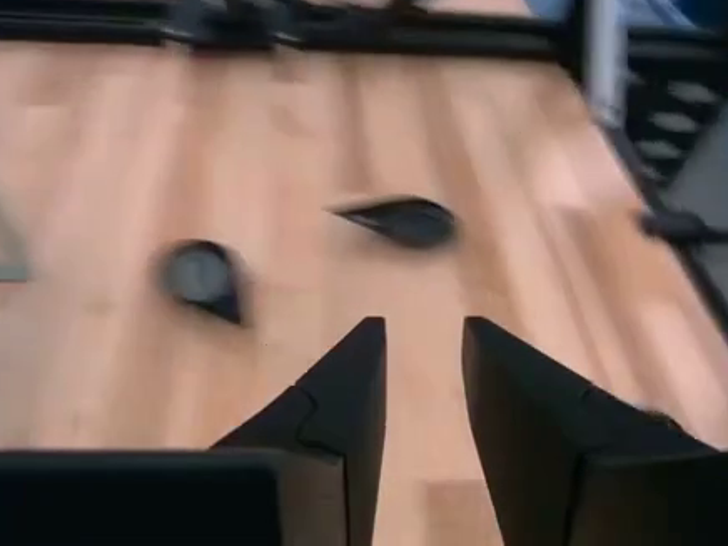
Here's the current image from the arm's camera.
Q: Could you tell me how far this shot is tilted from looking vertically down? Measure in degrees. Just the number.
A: 39
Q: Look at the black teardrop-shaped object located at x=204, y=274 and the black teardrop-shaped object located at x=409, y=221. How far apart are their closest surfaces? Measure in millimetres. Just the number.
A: 84
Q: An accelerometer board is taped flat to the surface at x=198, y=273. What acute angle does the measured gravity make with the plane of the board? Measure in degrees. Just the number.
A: 82
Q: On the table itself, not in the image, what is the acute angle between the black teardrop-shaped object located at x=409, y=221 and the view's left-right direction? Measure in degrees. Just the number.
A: 2
